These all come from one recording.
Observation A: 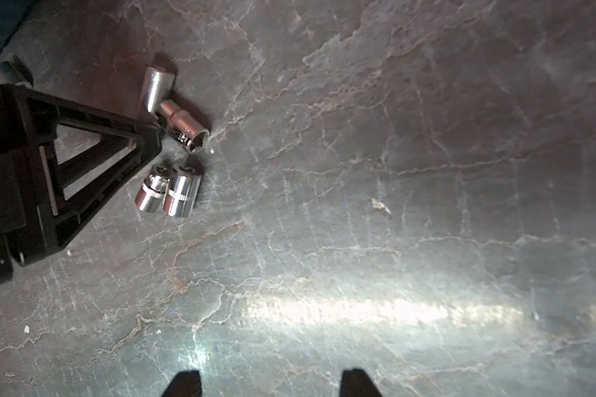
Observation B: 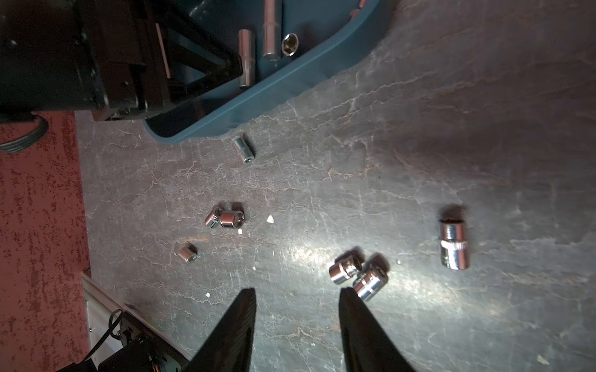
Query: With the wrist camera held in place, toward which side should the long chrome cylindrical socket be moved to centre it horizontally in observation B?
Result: Left
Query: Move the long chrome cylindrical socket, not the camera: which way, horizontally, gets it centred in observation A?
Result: Right
